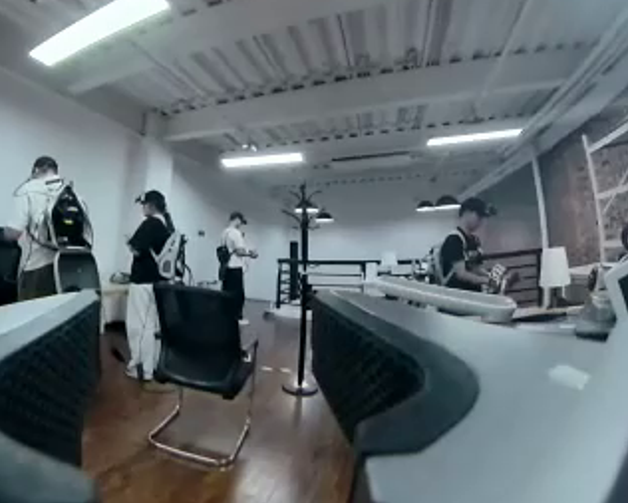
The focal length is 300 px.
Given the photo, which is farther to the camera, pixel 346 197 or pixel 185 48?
pixel 346 197

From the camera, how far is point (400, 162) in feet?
16.565

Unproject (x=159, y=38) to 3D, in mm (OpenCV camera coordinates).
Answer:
(-1120, -1624, 1698)

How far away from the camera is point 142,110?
3141mm

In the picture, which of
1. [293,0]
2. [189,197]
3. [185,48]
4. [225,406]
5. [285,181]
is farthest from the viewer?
[285,181]

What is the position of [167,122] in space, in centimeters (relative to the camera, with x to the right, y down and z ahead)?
(-191.1, -168.7, 341.9)

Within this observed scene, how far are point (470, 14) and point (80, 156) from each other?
396.2cm

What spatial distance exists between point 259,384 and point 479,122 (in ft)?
15.195

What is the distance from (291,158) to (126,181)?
2.186m

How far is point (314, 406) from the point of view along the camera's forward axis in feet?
7.555

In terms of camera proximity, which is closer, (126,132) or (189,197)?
(126,132)

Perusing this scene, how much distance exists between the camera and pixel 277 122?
3.174 metres

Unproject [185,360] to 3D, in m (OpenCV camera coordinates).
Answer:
(-0.643, 0.626, 1.569)

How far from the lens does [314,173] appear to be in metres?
5.644

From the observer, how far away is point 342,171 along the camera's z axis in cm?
558.6

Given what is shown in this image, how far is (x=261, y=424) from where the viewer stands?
197.3 cm

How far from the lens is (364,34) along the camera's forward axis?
2220 mm

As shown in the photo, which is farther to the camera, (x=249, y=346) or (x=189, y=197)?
(x=189, y=197)

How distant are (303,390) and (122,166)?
305.9 cm

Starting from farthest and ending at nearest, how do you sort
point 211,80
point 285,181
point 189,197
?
point 285,181 > point 189,197 > point 211,80

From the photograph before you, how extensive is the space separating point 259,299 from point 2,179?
15.982 ft

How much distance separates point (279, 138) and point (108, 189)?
285.7 centimetres

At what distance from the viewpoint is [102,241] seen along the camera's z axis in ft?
9.399
